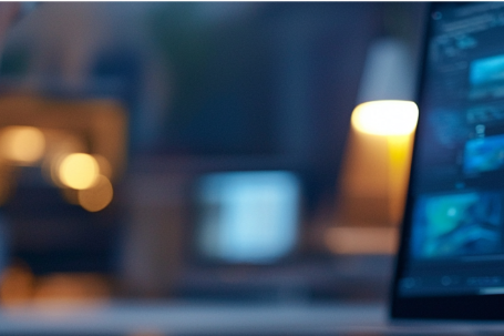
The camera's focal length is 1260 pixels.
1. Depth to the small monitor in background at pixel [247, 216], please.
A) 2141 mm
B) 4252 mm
B
